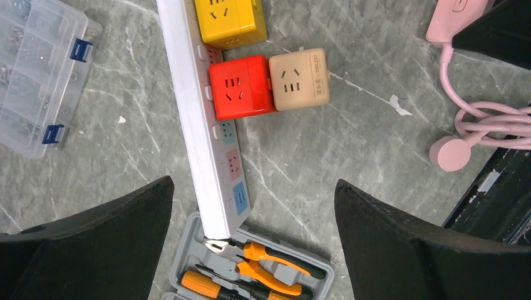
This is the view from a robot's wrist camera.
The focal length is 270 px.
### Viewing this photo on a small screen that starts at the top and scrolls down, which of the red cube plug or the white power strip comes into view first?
The red cube plug

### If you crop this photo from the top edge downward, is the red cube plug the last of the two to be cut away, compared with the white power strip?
No

